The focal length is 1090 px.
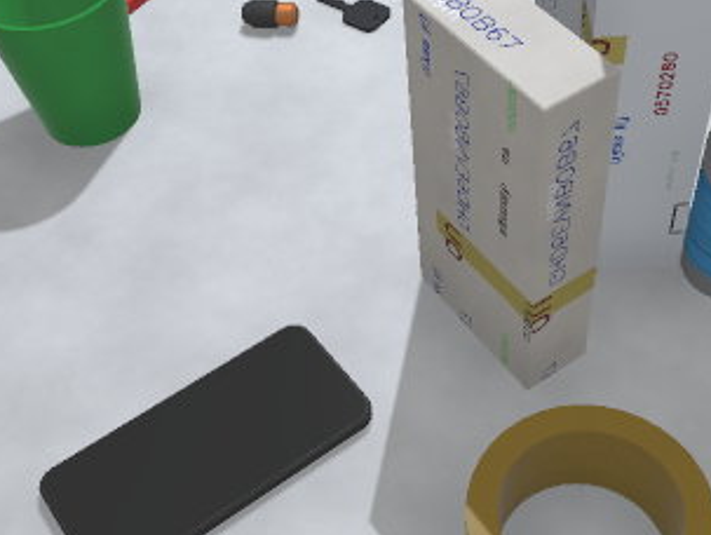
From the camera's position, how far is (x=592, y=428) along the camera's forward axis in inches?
18.23

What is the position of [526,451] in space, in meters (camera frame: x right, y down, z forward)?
(0.073, 0.078, 0.462)

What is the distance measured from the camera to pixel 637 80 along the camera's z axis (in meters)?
0.47

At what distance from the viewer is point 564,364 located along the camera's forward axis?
1.767 ft

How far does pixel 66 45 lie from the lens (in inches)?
23.71

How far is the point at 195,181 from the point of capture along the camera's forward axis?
2.119ft

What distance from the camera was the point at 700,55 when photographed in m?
0.46

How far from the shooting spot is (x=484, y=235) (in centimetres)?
48.8

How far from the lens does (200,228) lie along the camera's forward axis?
24.48 inches

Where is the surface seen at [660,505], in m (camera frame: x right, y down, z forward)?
(0.133, 0.104, 0.468)

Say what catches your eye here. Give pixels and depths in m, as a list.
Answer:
- key (360, 12): 0.729 m
- phone (202, 456): 0.518 m
